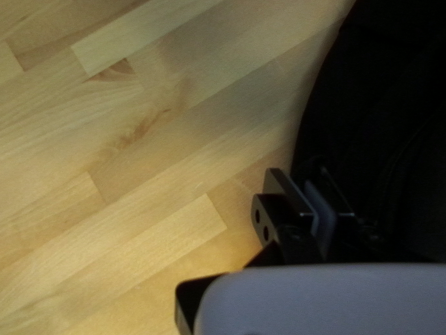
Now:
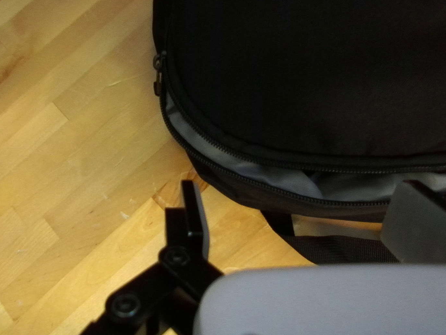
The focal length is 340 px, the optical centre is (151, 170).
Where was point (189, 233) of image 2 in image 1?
on the gripper
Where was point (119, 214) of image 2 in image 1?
out of view
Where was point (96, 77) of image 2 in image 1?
hidden
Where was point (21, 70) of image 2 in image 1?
[164, 131]
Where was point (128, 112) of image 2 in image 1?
hidden
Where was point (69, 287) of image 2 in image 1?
out of view
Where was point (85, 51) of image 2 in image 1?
[264, 126]
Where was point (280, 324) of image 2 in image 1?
on the gripper
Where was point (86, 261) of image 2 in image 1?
out of view
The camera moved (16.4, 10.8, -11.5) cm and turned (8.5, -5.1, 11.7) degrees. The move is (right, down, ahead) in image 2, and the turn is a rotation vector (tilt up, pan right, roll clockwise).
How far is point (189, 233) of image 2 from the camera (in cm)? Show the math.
Match in image 1: it moves with the camera, so can't triangulate
Depth ≈ 11.1 cm
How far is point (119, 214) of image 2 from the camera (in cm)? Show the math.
Match in image 1: out of view, so can't triangulate
Depth ≈ 30.6 cm
